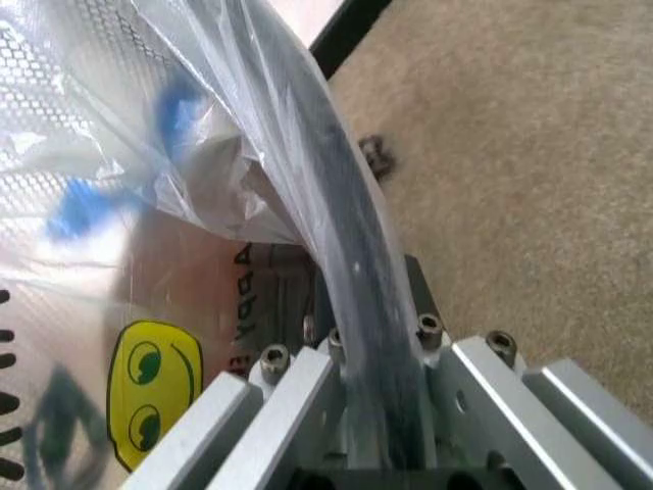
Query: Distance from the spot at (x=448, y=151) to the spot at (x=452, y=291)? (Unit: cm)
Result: approximately 11.3 centimetres
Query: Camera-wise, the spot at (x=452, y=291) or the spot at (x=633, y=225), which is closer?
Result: the spot at (x=633, y=225)
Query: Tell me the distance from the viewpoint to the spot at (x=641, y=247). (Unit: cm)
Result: approximately 24.6 centimetres
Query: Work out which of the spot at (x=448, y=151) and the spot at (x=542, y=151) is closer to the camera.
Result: the spot at (x=542, y=151)
